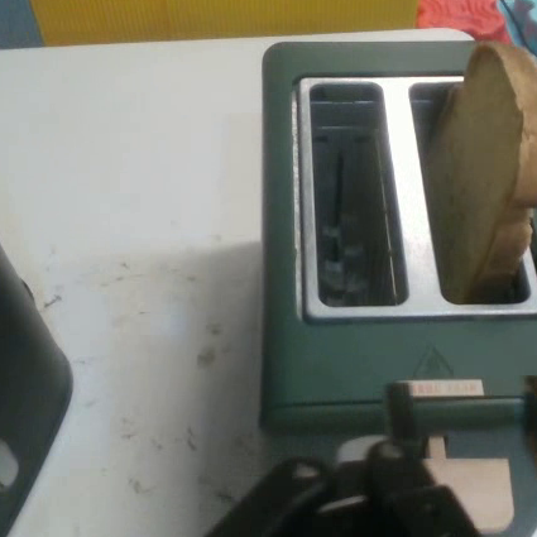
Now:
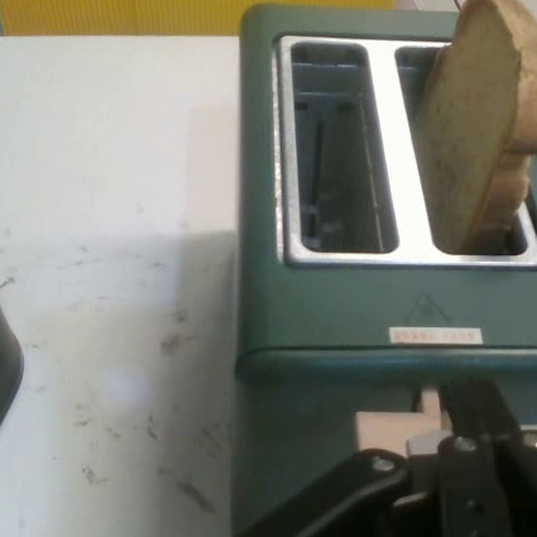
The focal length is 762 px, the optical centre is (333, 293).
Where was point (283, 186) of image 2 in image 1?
[302, 237]
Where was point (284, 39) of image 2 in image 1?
[304, 82]
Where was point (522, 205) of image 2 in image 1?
[526, 251]
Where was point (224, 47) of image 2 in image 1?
[256, 49]
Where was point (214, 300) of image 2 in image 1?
[245, 312]
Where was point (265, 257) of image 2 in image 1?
[286, 311]
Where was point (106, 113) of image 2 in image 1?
[139, 124]
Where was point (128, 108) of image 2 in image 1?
[159, 118]
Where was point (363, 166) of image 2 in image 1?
[379, 202]
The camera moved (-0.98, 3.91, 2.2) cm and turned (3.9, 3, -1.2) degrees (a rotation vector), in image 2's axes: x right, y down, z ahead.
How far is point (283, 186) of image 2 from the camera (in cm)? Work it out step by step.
In image 1: (302, 237)
Lens distortion: small
Without the rotation = (302, 237) rotated by (-3.9, -3, 1.2) degrees = (263, 288)
Parallax in y = 288 - 186 = 102 px
Pixels from centre = 288 - 293 = -5 px
Depth = (focal length · move down - pixels from centre · move ahead) / parallax = (762 · 3.91 - (-5) · 2.2) / 102 = (2979.42 - (-11)) / 102 = 2990.42 / 102 = 29.3 cm
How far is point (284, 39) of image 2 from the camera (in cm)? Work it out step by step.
In image 1: (304, 82)
Lens distortion: small
Without the rotation = (304, 82) rotated by (-3.9, -3, 1.2) degrees = (269, 135)
Parallax in y = 135 - 39 = 96 px
Pixels from centre = 135 - 293 = -158 px
Depth = (focal length · move down - pixels from centre · move ahead) / parallax = (762 · 3.91 - (-158) · 2.2) / 96 = (2979.42 - (-347.6)) / 96 = 3327.02 / 96 = 34.7 cm
